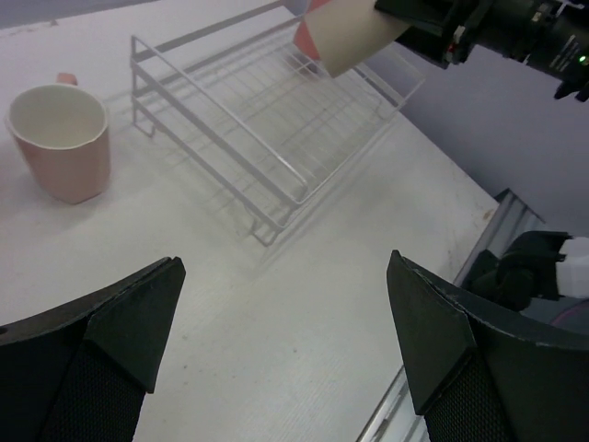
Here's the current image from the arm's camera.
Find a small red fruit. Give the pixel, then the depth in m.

I'd need a view that shows the small red fruit, and this one doesn't.

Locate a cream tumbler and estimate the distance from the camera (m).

(348, 37), 0.382 m

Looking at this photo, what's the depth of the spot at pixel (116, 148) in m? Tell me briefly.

Its depth is about 0.462 m.

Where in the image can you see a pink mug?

(60, 137)

